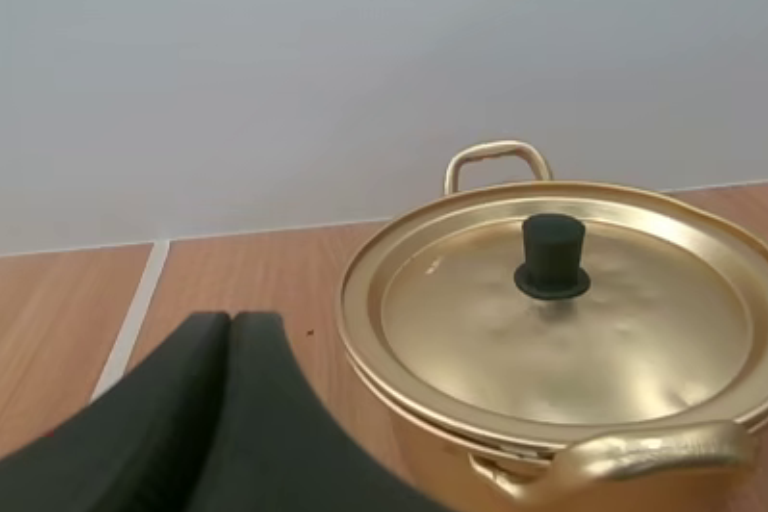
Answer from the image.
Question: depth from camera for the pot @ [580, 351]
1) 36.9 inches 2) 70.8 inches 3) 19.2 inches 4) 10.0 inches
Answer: 4

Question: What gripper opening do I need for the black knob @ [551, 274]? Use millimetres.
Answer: 20 millimetres

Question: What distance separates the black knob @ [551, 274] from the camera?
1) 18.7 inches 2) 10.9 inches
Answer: 2

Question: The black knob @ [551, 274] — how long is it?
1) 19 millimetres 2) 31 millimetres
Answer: 2

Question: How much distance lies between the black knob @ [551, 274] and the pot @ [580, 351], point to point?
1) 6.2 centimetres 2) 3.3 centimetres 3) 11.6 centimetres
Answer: 2

